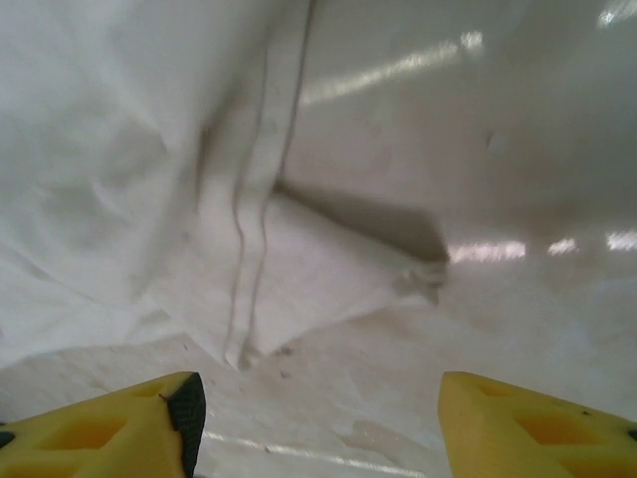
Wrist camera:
Question: I need the depth offset of the point at column 220, row 276 relative to the point at column 614, row 375, please.
Answer: 43mm

Question: Tell me if the point at column 400, row 46 is beyond 150mm from the camera. (yes/no)
Answer: No

Question: How do the point at column 115, row 21 and the point at column 539, row 100 compare, which is closer to the camera?
Answer: The point at column 539, row 100

Question: Estimate the distance from the camera to the point at column 379, row 158.
Answer: 120mm

